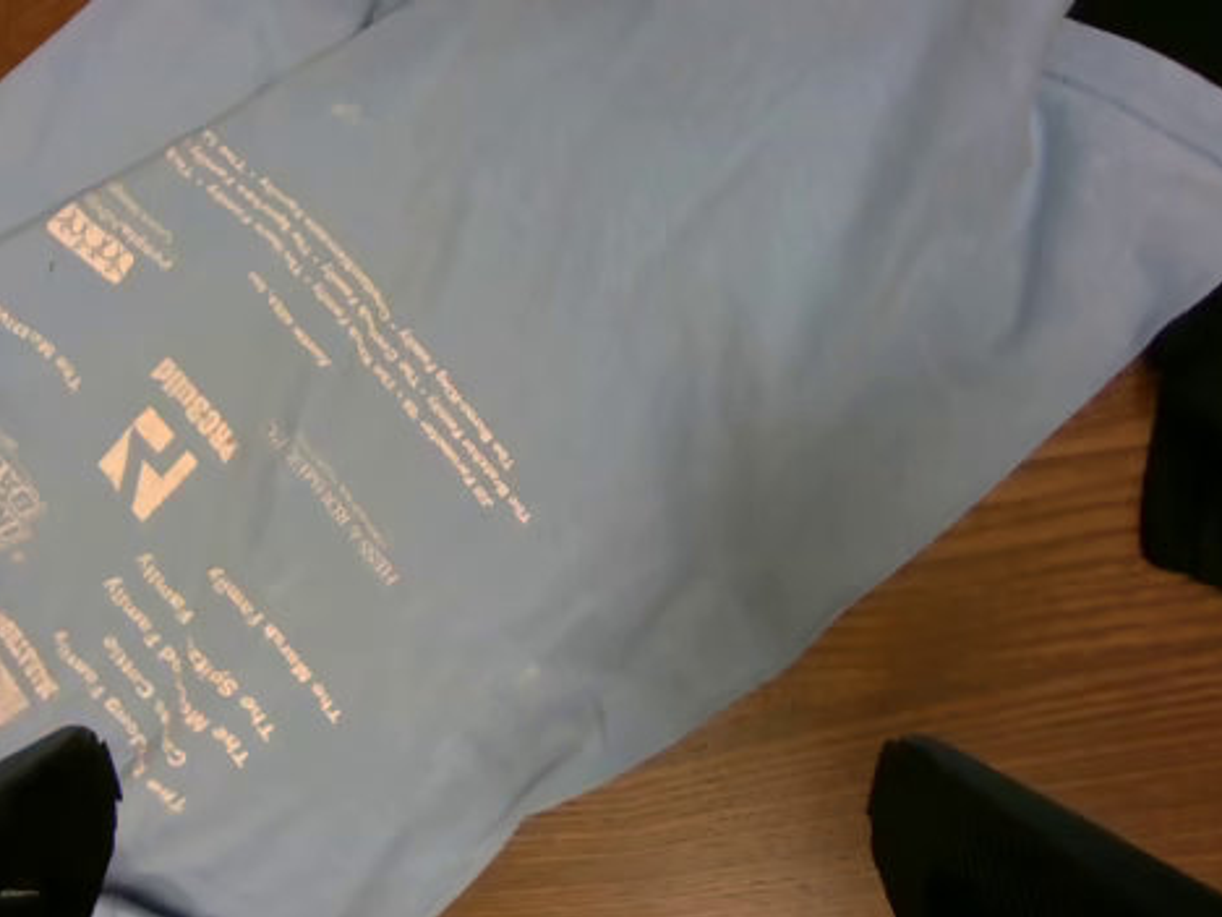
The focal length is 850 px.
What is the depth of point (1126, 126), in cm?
27.2
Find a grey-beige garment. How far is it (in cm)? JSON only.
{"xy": [398, 448], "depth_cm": 35.0}
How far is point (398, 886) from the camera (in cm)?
36.3
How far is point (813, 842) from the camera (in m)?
0.31
